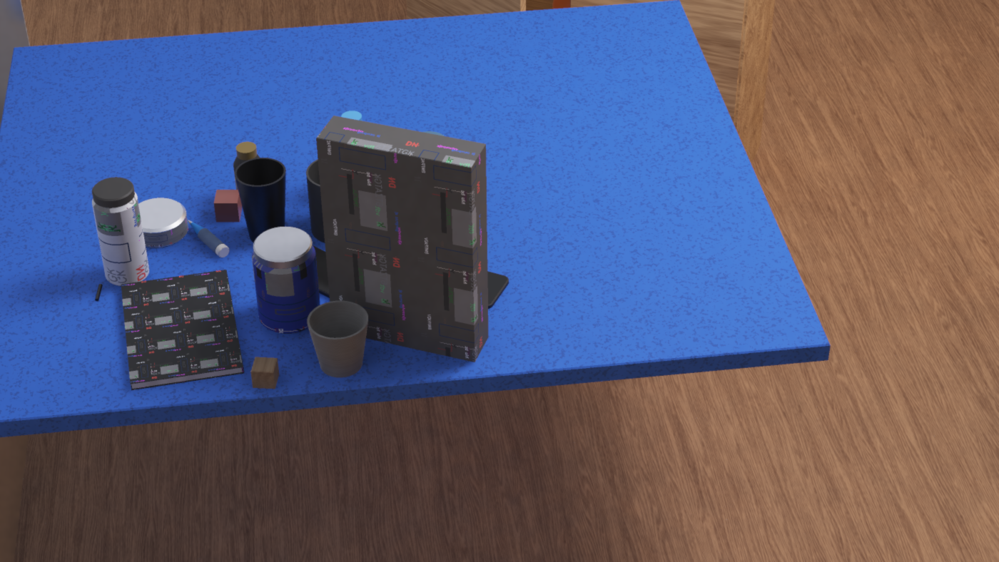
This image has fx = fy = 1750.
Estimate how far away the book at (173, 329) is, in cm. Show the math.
Physical size ≈ 14.8 cm
Edge pixels: (125, 337), (235, 321)
Size in the image = √((235 - 125)² + (337 - 321)²) = 111 px
Distance = focal length · physical size / size in the image = 1750 · 14.8 / 111 = 233.3 cm
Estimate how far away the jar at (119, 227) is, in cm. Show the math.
Physical size ≈ 15.4 cm
Edge pixels: (110, 177), (129, 282)
Size in the image = √((129 - 110)² + (282 - 177)²) = 107 px
Distance = focal length · physical size / size in the image = 1750 · 15.4 / 107 = 251.9 cm
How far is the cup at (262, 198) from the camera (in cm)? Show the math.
Physical size ≈ 6.4 cm
Edge pixels: (241, 203), (285, 193)
Size in the image = √((285 - 241)² + (203 - 193)²) = 45 px
Distance = focal length · physical size / size in the image = 1750 · 6.4 / 45 = 248.9 cm
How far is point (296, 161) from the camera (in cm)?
271.5
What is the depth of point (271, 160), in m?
2.519
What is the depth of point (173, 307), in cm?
241.4
